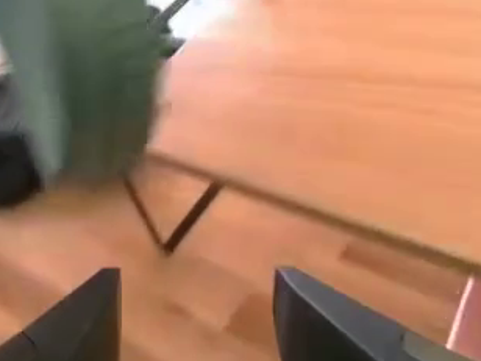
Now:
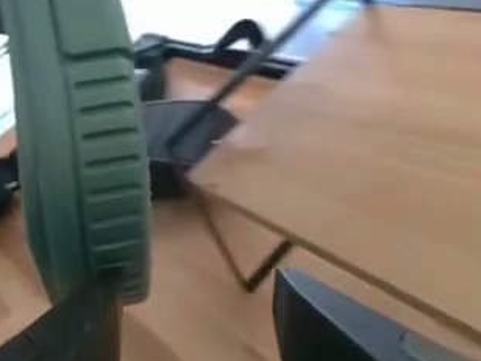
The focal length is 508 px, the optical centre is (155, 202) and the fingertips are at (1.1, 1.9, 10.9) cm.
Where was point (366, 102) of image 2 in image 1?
[264, 54]
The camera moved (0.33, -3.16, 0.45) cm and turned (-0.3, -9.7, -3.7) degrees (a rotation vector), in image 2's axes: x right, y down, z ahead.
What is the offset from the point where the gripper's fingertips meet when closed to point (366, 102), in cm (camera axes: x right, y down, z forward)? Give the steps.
Same point in image 1: (264, 54)
Lens distortion: small
Without the rotation = (264, 54) rotated by (0.3, 9.7, 3.7) degrees = (369, 54)
Shift in y = 54 - 102 = -48 px
Pixels from centre = 54 - 202 = -148 px
Depth = (focal length * move down - pixels from centre * move ahead) / shift = (508 * (-3.16) - (-148) * 0.45) / (-48) = (-1605.28 - (-66.6)) / (-48) = -1538.68 / (-48) = 32.1 cm
Right of the camera = (x - centre x) * depth / focal length = (366 - 155) * 32.1 / 508 = 13.3 cm
Down from the camera = (y - centre y) * depth / focal length = (102 - 202) * 32.1 / 508 = -6.3 cm
From the fingertips = (right, down, depth) - fingertips = (13.3, -6.3, 32.1) - (1.1, 1.9, 10.9) = (12.2, -8.2, 21.2) cm
Would closing now pinch that exact spot? no
